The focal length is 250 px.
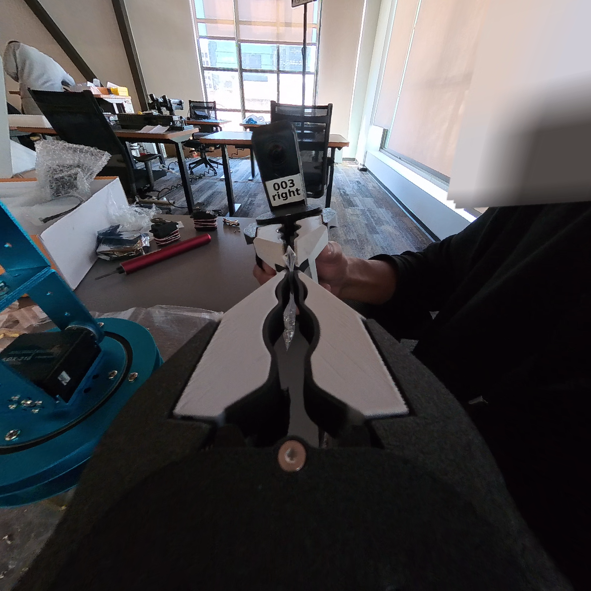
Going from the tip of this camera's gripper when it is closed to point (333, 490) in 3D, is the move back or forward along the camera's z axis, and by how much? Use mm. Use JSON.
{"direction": "back", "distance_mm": 106}

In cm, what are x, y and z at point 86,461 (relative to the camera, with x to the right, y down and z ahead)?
(-11.8, 9.3, 13.9)

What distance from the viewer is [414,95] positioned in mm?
2947

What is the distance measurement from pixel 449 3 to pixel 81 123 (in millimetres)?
3301

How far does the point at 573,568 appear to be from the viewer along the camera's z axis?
16.1cm

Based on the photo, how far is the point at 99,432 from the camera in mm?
140

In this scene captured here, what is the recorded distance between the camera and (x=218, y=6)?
4.390 m

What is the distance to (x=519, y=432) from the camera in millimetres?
207

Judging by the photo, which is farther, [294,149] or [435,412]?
[294,149]

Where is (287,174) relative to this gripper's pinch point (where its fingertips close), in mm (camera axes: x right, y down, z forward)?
(-9, -114, 110)

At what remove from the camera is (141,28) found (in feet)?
14.649

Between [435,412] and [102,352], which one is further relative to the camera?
[102,352]

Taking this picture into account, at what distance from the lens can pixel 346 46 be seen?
4.583m

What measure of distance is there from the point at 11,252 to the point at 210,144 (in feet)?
7.519

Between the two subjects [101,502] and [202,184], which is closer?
[101,502]

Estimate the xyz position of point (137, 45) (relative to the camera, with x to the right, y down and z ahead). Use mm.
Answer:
(-2926, -4639, 4599)

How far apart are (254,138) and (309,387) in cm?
24.6

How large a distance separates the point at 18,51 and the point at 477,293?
4187 millimetres

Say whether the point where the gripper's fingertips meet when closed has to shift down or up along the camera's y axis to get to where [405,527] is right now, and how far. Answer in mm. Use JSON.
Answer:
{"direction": "down", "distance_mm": 54}

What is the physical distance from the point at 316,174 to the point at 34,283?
7.320 feet

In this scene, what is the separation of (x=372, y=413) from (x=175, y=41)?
6911 mm

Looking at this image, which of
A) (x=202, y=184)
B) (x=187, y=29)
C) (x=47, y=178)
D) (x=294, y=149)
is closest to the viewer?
(x=294, y=149)

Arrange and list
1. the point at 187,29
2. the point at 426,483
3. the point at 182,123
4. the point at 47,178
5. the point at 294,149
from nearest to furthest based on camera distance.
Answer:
the point at 426,483, the point at 294,149, the point at 47,178, the point at 182,123, the point at 187,29

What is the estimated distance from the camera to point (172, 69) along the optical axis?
481.4 centimetres

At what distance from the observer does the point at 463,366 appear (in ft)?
0.898

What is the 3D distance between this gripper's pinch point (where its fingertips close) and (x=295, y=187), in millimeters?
161

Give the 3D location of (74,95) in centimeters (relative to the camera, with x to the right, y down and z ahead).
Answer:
(-137.0, -123.5, 153.4)
